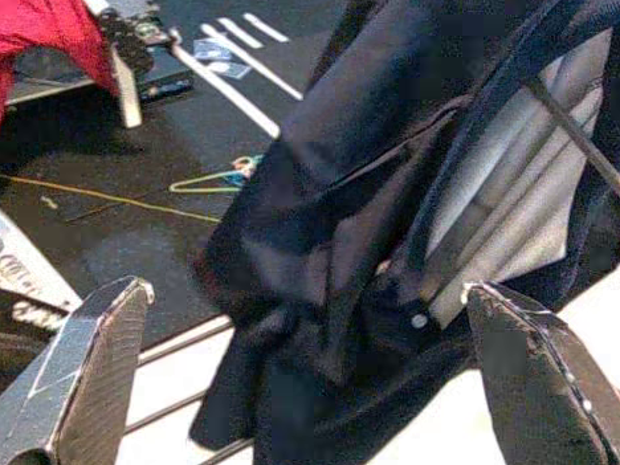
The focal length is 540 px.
Operator: How far from the camera would you say the point at (619, 419) is? A rough figure will do.
Robot: 73mm
Operator: Along the viewing direction, how far away is the point at (101, 424)? A rough figure will do.
Robot: 79mm
Operator: Calculate the distance from the point at (101, 424) to the point at (590, 372). A rough figure will do.
Robot: 72mm
Operator: Depth reading at the point at (111, 351)? A rough figure will do.
Robot: 86mm
Operator: How far does the camera sit from the point at (546, 457)? A rough figure will do.
Robot: 81mm
